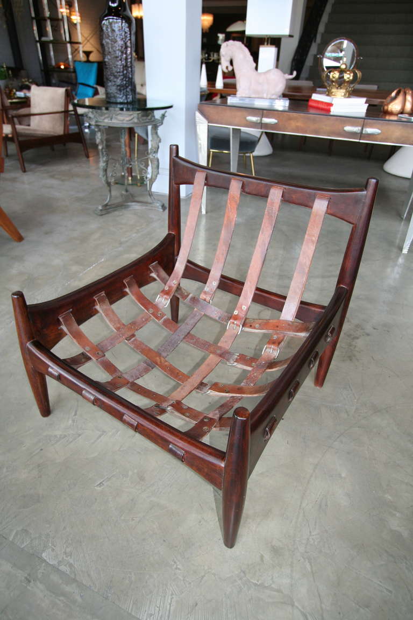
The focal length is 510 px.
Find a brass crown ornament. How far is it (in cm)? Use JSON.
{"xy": [340, 80], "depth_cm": 276.7}
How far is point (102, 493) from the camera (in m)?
1.553
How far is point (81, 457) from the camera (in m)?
1.639
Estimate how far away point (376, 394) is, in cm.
186.8
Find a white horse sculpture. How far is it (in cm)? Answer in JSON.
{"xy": [249, 74], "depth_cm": 294.8}
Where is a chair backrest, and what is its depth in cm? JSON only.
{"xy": [291, 195], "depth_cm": 168.9}
